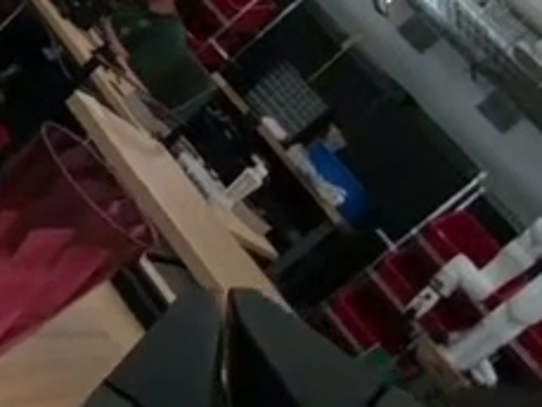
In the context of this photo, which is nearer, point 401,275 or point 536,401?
point 536,401

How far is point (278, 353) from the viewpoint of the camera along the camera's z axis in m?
0.083

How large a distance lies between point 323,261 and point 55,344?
396.7cm

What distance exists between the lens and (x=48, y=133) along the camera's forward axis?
1.325ft

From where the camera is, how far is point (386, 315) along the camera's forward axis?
4.466 m

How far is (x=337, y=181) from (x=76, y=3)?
2073 mm

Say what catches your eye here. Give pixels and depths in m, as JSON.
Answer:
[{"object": "tumbler", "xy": [8, 273], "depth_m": 0.389}]

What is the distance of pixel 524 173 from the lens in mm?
4650

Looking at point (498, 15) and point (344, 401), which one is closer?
point (344, 401)

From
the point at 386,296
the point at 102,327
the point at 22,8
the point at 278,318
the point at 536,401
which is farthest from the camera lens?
the point at 386,296

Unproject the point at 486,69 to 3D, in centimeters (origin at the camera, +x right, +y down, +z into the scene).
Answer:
(125.6, -79.8, 479.1)

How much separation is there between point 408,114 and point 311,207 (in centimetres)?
82.5

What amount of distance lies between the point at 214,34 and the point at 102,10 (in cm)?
194.9

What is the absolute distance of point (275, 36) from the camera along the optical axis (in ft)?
16.059

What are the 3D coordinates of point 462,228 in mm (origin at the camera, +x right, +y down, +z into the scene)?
(1050, 138, 4505)

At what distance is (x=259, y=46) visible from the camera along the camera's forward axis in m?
4.881

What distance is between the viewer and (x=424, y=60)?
4.838m

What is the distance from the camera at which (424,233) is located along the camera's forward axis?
177.41 inches
